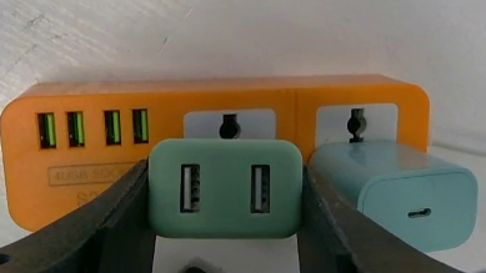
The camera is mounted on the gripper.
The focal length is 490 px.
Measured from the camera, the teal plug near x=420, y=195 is 148 mm away.
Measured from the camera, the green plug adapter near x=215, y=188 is 126 mm away.
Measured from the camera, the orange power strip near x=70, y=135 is 168 mm away.
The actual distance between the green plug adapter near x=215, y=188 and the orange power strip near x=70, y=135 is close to 68 mm.
